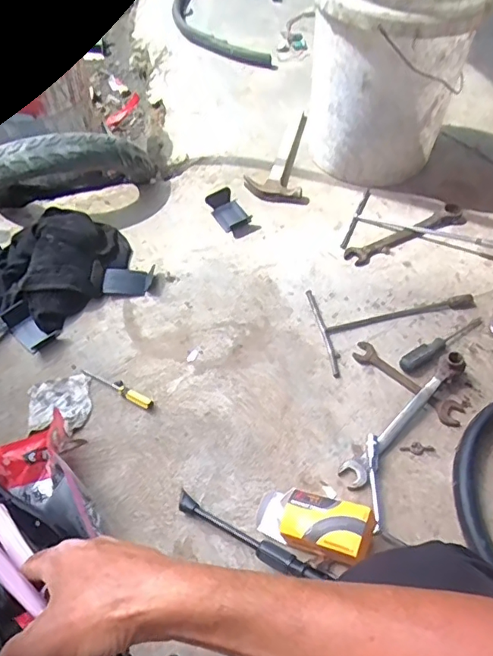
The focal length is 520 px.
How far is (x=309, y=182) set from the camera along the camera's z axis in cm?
115.8

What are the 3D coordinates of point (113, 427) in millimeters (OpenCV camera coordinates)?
(-216, 164, 841)

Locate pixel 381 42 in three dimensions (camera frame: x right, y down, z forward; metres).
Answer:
(0.235, -0.493, 0.939)

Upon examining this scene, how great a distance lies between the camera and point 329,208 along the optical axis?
43.50 inches

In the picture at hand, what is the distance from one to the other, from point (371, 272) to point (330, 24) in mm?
457

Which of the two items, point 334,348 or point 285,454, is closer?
point 285,454

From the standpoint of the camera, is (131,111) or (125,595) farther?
(131,111)

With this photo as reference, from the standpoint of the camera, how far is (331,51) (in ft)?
3.372

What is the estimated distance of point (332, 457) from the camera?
2.503 ft

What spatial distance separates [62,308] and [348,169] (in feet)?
2.205

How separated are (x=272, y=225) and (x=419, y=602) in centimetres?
89.6

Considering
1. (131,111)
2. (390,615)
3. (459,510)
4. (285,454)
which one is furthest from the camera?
(131,111)

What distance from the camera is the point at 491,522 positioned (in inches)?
27.00

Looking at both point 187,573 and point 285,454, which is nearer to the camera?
point 187,573

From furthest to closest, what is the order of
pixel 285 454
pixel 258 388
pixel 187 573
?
pixel 258 388, pixel 285 454, pixel 187 573

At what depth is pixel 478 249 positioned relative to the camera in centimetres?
104.3

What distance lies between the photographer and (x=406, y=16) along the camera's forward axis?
2.921 feet

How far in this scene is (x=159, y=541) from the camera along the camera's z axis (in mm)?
711

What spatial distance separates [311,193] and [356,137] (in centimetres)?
14.3

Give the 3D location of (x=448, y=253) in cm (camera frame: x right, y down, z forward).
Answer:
(40.7, -14.8, 104.2)

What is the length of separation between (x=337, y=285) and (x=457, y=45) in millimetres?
492

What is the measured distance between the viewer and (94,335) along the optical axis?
97.3cm

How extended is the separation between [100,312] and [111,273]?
89mm
